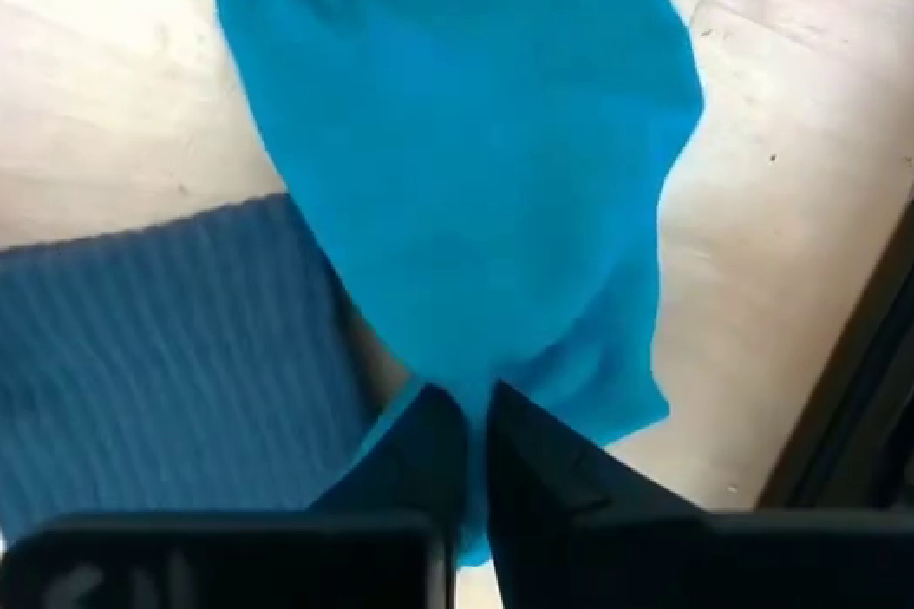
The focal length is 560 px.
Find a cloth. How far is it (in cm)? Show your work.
Pixel: (476, 108)
Endpoints: (342, 277), (701, 104)
Size in the image = sqrt((701 - 342)^2 + (277 - 104)^2) = 399 px
Actual size ≈ 7.5 cm
Depth = focal length * actual size / size in the image = 560 * 7.5 / 399 = 10.5 cm
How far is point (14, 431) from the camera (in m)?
0.111
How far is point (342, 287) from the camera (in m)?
0.111
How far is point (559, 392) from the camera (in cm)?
10.9
